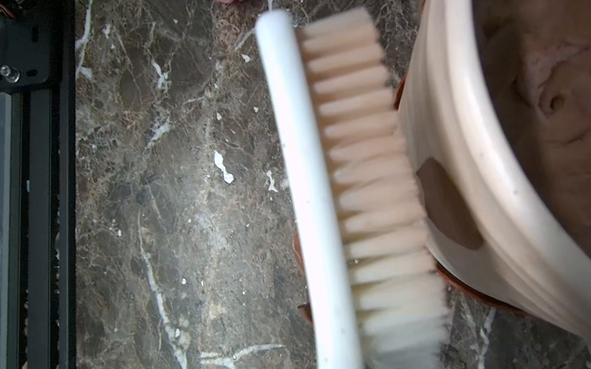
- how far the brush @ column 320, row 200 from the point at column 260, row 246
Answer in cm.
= 20.2
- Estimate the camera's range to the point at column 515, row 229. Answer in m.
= 0.066
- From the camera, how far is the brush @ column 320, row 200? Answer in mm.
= 64
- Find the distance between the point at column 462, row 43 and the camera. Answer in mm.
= 68
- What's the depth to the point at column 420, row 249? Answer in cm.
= 6.9
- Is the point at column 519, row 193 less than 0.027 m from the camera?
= no
